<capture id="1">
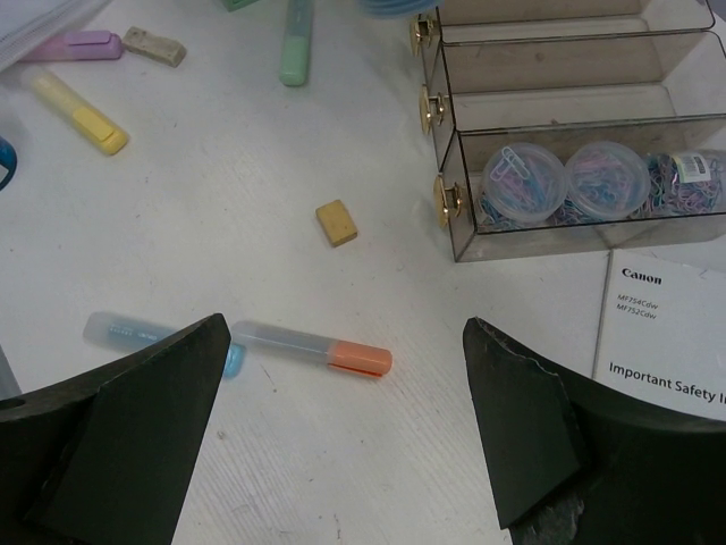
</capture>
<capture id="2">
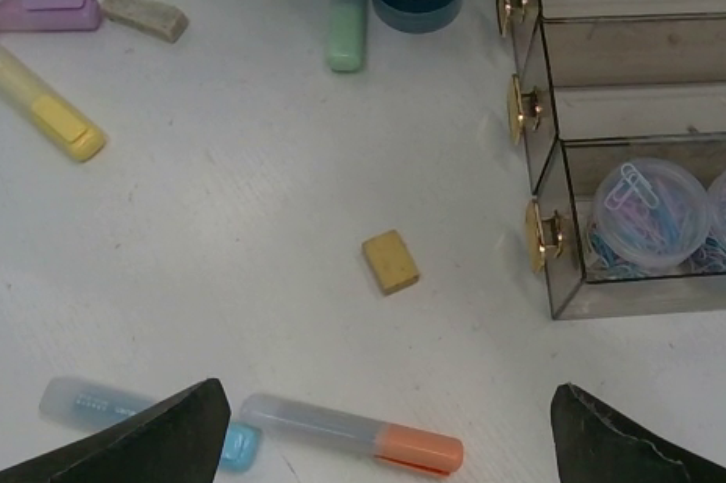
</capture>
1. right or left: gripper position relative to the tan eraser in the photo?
Right
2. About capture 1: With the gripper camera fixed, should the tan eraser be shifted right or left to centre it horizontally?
Right
